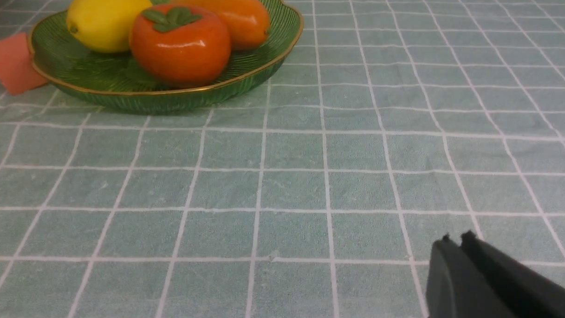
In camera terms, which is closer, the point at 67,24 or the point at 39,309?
the point at 39,309

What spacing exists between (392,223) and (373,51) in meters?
0.232

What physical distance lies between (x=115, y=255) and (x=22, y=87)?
0.214m

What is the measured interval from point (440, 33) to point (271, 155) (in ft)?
0.913

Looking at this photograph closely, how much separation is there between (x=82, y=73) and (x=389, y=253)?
12.43 inches

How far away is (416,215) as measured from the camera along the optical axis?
280 millimetres

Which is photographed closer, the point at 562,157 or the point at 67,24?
the point at 562,157

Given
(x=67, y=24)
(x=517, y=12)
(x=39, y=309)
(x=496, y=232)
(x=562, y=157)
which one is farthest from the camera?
(x=517, y=12)

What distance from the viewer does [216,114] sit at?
359mm

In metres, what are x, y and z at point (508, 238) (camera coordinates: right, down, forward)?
(0.145, 0.051, 0.266)

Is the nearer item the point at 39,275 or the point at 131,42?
the point at 39,275

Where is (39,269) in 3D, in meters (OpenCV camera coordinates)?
(-0.142, 0.065, 0.250)

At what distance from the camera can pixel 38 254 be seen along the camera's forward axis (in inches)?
10.13

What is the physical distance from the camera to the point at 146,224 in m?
0.274

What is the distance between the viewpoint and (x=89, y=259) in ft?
0.835

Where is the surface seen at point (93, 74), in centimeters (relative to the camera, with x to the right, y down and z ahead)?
(-17.4, -7.8, 39.8)

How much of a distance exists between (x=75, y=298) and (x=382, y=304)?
17.1 cm

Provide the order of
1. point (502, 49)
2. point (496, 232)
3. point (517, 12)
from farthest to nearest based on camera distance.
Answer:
point (517, 12) > point (502, 49) > point (496, 232)

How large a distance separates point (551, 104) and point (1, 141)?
1.517 ft

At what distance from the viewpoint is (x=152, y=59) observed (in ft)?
1.163

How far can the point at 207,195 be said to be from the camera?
293 millimetres

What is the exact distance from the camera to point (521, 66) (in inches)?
16.74

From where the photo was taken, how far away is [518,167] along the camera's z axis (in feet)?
1.034
